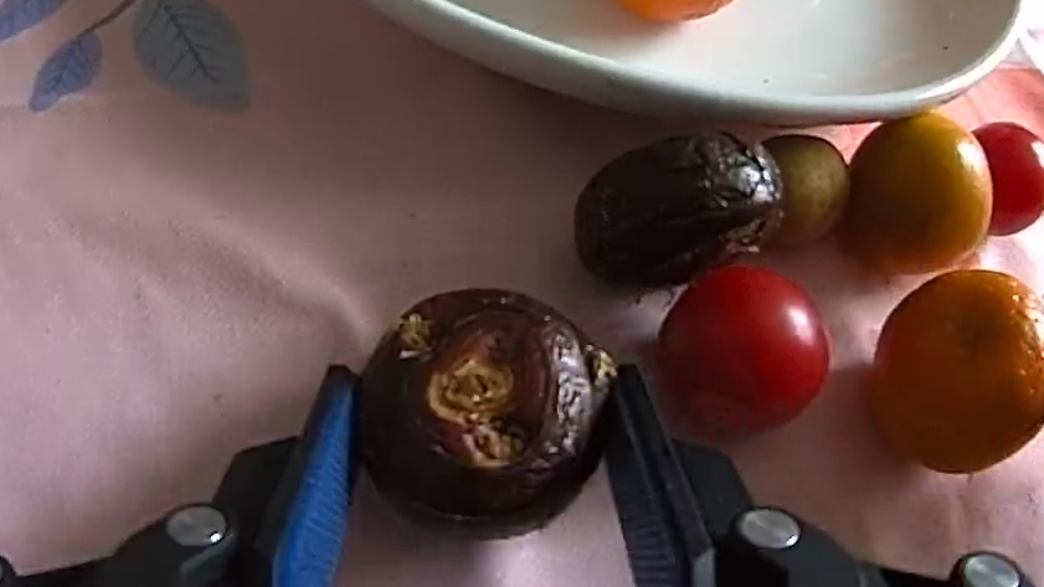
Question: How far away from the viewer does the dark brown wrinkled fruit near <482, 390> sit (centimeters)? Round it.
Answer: Its depth is about 11 centimeters.

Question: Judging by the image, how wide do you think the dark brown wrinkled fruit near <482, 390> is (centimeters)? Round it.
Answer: That'd be about 4 centimeters.

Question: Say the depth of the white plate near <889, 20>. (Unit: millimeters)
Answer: I'd estimate 197 millimeters.

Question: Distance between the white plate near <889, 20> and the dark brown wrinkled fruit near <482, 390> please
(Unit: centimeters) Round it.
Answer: Around 17 centimeters, point to point.

